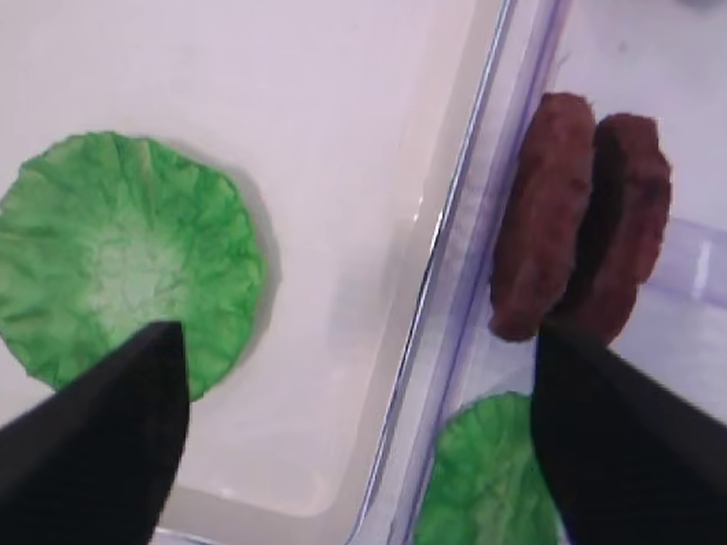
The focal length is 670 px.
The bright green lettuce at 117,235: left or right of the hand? Left.
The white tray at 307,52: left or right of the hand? Left.
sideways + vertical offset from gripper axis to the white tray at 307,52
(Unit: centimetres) 2.3 cm left, 2.9 cm up.
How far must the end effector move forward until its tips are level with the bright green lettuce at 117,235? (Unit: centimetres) About 16.9 cm.
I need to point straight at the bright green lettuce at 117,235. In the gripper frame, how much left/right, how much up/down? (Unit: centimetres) 10.5 cm left, 4.4 cm down.
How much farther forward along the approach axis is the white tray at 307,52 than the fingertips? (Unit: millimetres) About 211 mm.
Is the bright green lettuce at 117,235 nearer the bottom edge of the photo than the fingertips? No.
